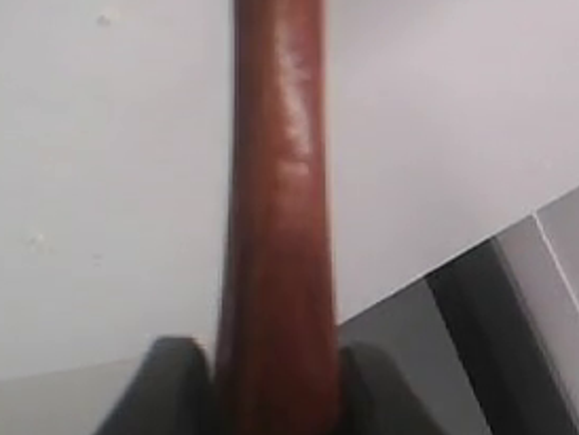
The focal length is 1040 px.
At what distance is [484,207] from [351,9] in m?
0.308

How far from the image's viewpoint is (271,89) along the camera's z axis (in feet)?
0.330

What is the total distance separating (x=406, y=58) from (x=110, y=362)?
290 mm

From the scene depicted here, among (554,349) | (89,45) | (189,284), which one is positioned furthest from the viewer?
(554,349)

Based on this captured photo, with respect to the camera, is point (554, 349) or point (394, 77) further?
point (554, 349)

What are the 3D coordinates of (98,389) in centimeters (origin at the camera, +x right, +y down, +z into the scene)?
(-11.6, 10.5, 63.5)

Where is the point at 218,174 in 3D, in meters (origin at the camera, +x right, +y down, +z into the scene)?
(-0.028, -0.017, 0.408)

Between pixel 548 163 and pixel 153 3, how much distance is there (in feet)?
1.155

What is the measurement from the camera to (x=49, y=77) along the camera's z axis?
295 millimetres

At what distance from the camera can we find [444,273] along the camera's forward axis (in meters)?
1.220

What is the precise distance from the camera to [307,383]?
4.12 inches

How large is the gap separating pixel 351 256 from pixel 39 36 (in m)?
0.340

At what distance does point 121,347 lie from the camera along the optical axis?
1.869ft

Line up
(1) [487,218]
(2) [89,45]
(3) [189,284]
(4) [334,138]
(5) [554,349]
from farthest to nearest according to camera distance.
(5) [554,349] > (1) [487,218] > (3) [189,284] > (4) [334,138] > (2) [89,45]

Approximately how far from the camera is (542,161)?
0.574 meters

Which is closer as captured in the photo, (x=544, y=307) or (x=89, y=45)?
(x=89, y=45)

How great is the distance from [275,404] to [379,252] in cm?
51.1

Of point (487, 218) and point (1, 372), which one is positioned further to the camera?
point (487, 218)

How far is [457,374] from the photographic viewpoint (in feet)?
3.871

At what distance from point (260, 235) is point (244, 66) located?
1.7cm

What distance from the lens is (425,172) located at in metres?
0.508

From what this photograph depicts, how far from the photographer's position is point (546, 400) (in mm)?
1170

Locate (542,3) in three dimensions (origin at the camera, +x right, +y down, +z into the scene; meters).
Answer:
(0.092, -0.078, 0.381)
